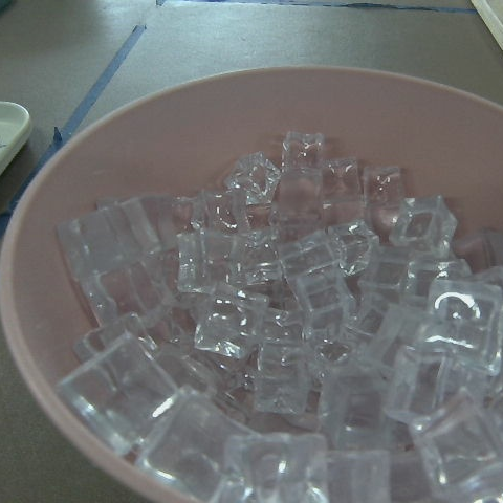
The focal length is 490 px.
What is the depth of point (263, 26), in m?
0.482
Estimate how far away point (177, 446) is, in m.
0.127
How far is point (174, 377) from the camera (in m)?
0.159
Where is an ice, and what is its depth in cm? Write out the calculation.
Position in the image: (119, 390)
Endpoints: (90, 358), (151, 427)
Size in pixels = sqrt((151 - 90)^2 + (427 - 358)^2) = 92 px
Physical size: about 2.6 cm
Distance from the camera = focal length * physical size / size in pixels = 490 * 2.6 / 92 = 13.8 cm
